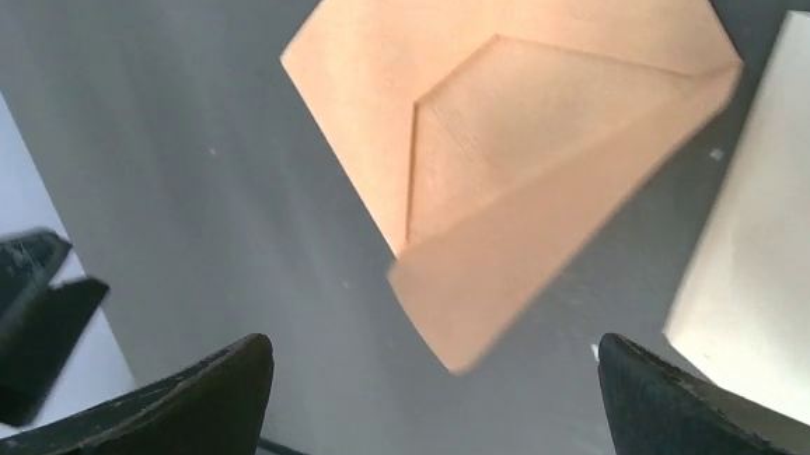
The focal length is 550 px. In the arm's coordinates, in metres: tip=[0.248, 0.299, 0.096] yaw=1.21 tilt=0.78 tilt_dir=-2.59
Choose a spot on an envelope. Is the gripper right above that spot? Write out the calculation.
Envelope: pixel (496, 83)
Spot straight below the gripper: (571, 252)
Error right in the picture ≈ -0.035 m
Error up in the picture ≈ 0.058 m
Picture right, in the arm's axes = (cos(yaw), sin(yaw)) = (cos(1.21), sin(1.21)) = (0.353, 0.936)
Picture up, in the arm's axes = (-sin(yaw), cos(yaw)) = (-0.936, 0.353)
Move = error right × picture right + error up × picture up = -0.035 × (0.353, 0.936) + 0.058 × (-0.936, 0.353) = (-0.067, -0.012) m
New position = tip + move = (0.248, 0.299) + (-0.067, -0.012) = (0.181, 0.287) m
Distance to move = √((-0.067)² + (-0.012)²) = 0.068 m
Lined up (within 0.02 m)? 0.068 ≥ 0.02, so no
